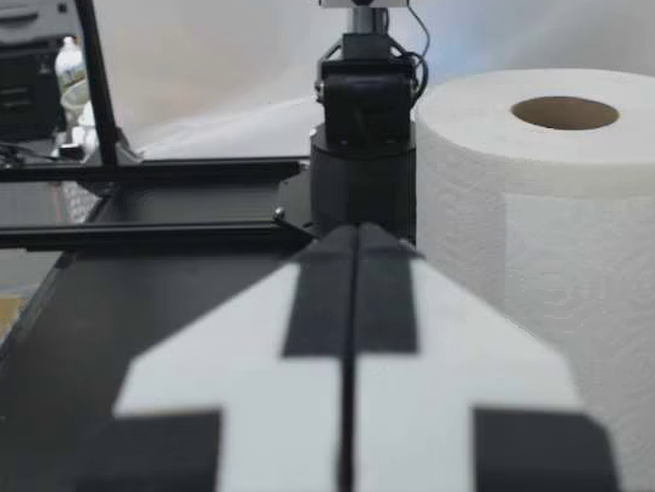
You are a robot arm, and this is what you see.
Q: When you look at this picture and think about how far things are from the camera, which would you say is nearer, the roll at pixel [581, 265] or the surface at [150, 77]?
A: The roll at pixel [581, 265]
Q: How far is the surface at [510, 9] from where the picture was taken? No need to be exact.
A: 1.09 m
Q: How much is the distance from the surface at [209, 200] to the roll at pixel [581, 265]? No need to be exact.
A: 0.77 m
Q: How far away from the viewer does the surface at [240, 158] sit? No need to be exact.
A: 1.13 m
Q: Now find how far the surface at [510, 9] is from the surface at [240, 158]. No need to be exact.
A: 0.44 m
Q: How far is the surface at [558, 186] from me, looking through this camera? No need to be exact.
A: 0.31 m
